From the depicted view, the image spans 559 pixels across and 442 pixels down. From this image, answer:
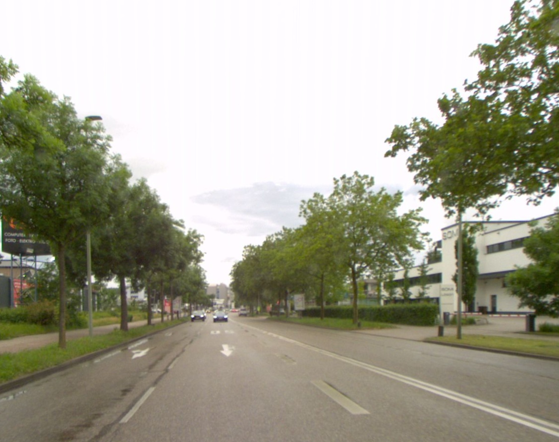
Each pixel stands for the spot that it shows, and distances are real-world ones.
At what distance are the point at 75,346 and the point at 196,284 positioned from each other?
48690mm

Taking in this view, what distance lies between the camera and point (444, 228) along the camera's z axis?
195 ft

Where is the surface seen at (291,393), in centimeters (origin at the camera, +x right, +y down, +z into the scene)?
(22, 329, 837)

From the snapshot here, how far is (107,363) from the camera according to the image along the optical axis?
1358 centimetres

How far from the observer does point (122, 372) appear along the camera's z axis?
11.6 m

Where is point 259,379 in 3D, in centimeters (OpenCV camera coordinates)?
(-48, 364, 1002)

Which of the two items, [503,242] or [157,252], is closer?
[157,252]

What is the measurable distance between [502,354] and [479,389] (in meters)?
9.30

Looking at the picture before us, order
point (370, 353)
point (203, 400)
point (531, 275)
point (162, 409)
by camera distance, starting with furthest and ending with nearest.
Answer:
point (531, 275) > point (370, 353) > point (203, 400) > point (162, 409)

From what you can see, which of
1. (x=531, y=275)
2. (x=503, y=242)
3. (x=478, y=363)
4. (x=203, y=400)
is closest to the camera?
(x=203, y=400)

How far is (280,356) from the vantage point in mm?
14801

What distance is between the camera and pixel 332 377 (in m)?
10.2

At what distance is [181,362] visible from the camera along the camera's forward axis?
13795 mm

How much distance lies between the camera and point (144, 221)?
25.8 metres

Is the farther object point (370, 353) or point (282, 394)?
point (370, 353)

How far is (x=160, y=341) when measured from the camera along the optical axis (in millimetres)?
22769

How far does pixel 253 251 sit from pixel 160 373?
58.9 metres

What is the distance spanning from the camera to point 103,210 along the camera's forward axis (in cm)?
1537

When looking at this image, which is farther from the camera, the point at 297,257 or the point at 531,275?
the point at 297,257

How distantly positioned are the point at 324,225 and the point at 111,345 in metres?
23.9

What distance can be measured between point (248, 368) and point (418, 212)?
3064 centimetres

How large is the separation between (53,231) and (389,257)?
27985 millimetres

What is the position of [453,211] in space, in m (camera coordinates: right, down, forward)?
(5.60, -0.17, 16.28)
